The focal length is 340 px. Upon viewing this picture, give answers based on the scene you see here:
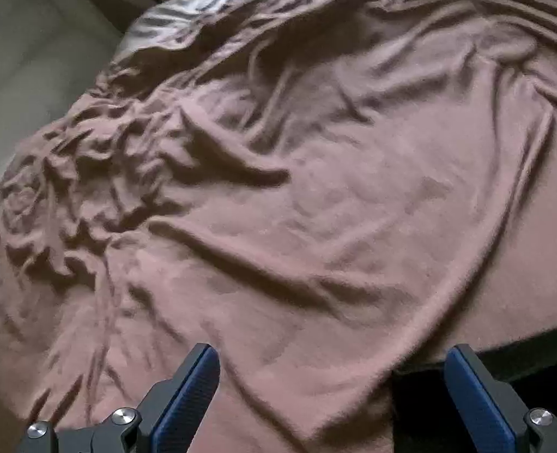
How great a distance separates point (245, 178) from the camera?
27.8cm

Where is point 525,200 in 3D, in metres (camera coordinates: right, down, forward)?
(0.124, -0.016, 0.136)

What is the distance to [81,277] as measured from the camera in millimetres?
374

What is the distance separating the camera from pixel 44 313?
1.198ft

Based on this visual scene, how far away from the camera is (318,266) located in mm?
183

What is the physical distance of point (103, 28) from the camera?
99.2 centimetres

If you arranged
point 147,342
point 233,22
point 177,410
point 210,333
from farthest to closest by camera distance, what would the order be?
point 233,22, point 147,342, point 210,333, point 177,410

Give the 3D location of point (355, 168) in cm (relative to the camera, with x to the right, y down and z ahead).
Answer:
(5.0, -3.9, 21.5)

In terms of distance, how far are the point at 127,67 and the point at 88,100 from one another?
113mm

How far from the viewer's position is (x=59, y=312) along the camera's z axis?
37.0 cm

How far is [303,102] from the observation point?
284mm

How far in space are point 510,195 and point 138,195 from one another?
373 mm

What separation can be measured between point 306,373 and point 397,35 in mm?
295

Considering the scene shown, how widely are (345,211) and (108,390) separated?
23.8cm

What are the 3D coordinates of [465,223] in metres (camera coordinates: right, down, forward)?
(0.093, -0.003, 0.148)

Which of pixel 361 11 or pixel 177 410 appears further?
pixel 361 11

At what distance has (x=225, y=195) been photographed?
0.930 ft

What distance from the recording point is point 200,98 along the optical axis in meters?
0.384

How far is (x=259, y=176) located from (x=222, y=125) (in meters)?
0.098

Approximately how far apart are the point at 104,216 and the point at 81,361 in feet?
0.628

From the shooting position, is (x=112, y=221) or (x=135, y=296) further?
(x=112, y=221)

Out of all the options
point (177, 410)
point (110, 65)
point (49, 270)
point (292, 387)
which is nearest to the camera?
point (177, 410)
